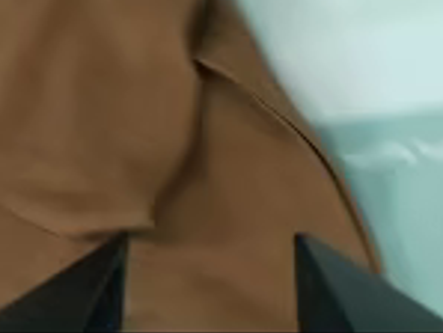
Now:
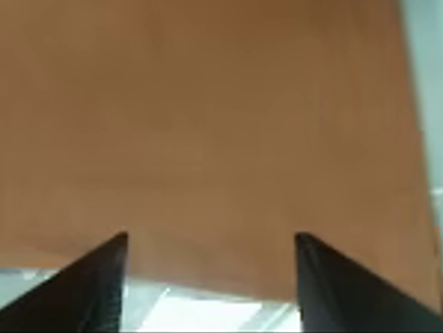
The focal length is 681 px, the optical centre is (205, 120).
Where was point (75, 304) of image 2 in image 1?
on the gripper
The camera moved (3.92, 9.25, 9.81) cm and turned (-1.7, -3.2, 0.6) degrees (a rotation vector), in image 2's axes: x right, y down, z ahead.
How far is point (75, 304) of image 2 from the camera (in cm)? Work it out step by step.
Same point in image 1: it moves with the camera, so can't triangulate
Depth by eye ≈ 14.2 cm
